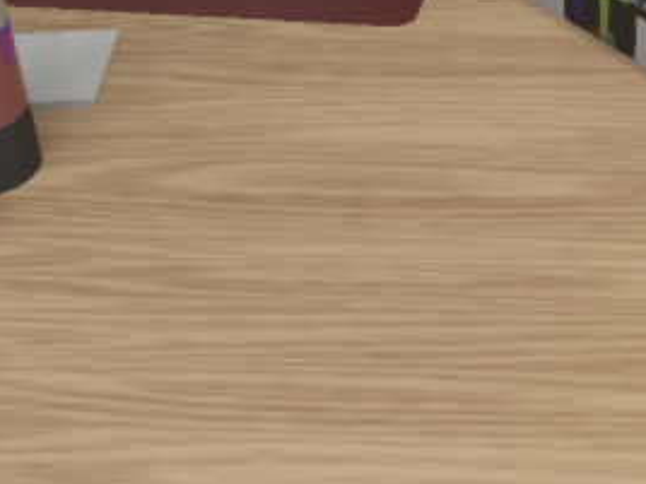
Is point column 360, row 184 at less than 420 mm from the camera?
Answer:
No.
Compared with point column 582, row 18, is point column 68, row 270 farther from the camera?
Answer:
No.
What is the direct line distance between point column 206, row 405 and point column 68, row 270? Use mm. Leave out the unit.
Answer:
131
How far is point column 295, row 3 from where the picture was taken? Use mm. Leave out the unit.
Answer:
936
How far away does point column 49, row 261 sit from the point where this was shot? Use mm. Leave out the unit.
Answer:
736
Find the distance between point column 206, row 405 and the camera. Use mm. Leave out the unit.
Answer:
640
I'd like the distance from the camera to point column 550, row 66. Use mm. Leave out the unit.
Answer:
843
